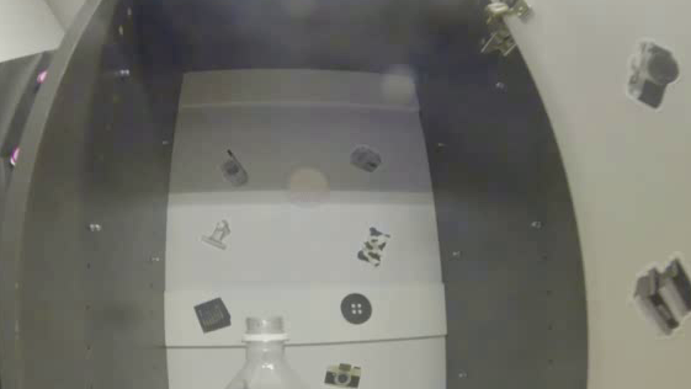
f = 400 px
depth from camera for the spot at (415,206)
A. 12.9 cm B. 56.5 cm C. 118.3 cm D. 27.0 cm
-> B.
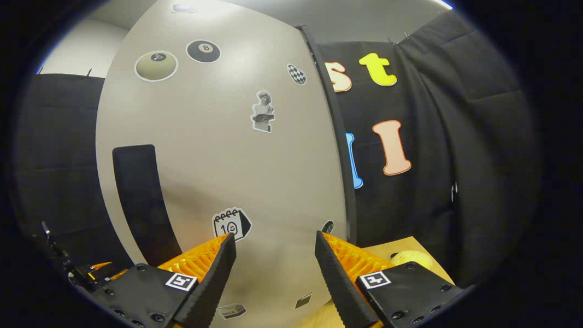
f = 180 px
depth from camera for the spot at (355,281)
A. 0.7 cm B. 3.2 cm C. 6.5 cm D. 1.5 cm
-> C.
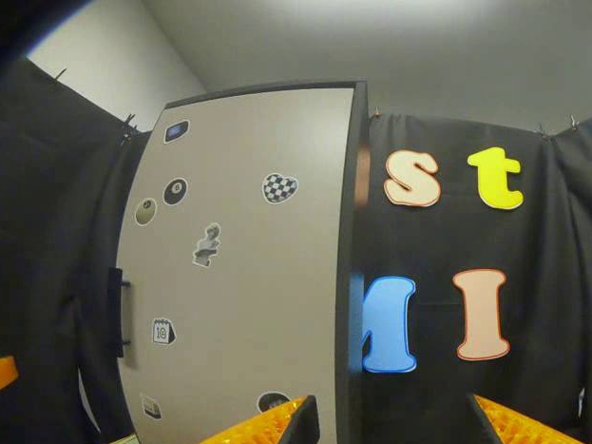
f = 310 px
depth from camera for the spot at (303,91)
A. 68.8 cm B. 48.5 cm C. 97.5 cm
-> B.
